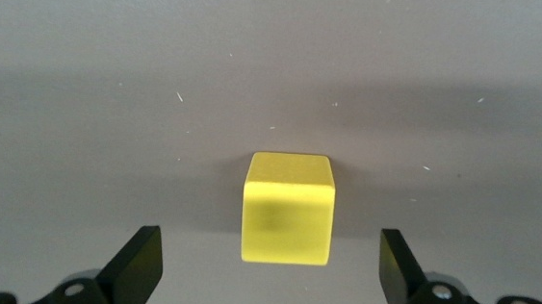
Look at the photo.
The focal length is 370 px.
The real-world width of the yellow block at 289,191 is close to 5 centimeters.
